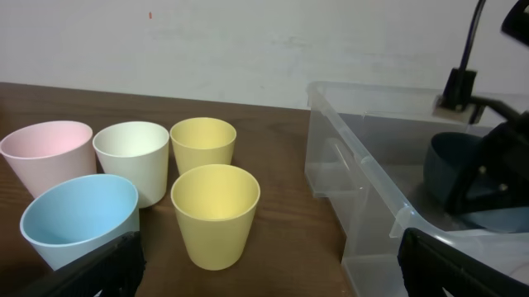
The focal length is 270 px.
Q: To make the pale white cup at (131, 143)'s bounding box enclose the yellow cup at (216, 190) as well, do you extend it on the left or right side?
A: right
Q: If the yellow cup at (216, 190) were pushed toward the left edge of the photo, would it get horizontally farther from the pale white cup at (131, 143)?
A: no
